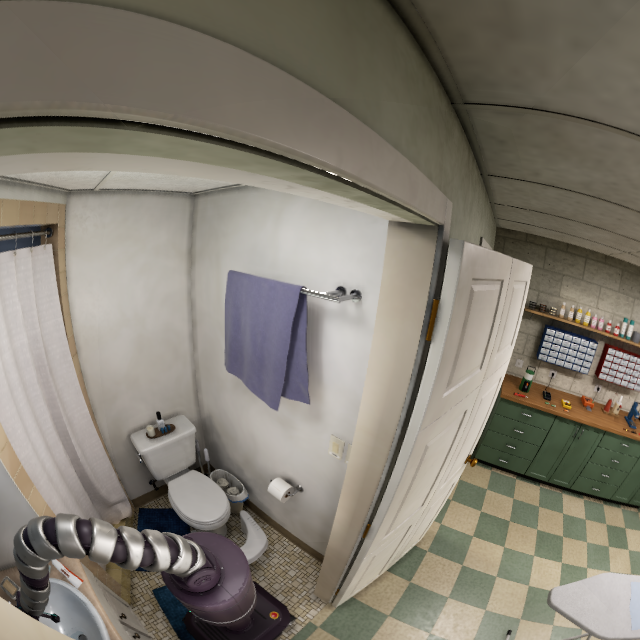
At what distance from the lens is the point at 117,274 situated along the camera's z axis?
4.077 feet

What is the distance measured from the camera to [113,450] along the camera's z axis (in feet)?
4.490

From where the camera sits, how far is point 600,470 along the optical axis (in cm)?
147.5

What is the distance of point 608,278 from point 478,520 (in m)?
2.531

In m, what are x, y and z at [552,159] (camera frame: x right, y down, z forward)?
(0.711, -0.491, 0.557)

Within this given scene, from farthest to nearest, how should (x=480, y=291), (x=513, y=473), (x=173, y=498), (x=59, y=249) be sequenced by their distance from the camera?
(x=513, y=473)
(x=173, y=498)
(x=59, y=249)
(x=480, y=291)

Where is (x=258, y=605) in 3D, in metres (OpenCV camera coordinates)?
(-0.331, 1.536, 0.939)

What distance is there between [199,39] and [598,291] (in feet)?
10.597

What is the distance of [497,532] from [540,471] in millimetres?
857

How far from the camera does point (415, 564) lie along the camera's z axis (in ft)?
4.516

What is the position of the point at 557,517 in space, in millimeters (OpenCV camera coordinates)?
(2201, 1830, 1487)

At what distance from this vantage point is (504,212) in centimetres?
158.0

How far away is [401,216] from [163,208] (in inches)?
56.65

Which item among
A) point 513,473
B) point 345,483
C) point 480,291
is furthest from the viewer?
point 513,473

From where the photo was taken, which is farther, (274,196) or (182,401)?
(182,401)

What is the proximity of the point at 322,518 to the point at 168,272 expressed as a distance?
1.671 m

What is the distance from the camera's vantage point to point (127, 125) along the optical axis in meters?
0.092

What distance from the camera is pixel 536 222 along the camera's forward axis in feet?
5.097

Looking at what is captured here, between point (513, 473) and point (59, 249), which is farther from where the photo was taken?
point (513, 473)

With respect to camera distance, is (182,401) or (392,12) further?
(182,401)

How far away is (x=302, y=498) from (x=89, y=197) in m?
1.968

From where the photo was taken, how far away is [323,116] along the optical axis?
6.97 inches

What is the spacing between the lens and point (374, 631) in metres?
0.901
